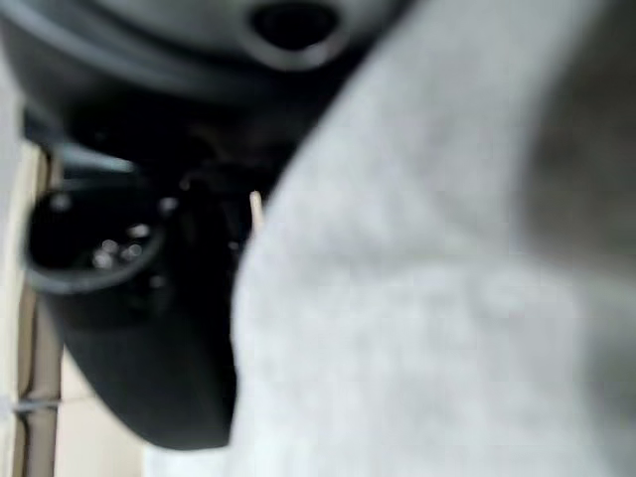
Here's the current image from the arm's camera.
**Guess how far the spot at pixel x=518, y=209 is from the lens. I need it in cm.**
Approx. 7.5 centimetres.

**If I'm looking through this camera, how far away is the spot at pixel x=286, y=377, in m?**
Approx. 0.063 metres.

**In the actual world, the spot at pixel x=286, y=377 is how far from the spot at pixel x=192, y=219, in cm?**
Approx. 3.8 centimetres.

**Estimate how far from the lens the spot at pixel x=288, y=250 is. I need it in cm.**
Approx. 6.3 centimetres.

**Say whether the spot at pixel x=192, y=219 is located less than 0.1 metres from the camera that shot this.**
Yes.

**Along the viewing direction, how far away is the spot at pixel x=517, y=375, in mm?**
Approx. 49 millimetres.

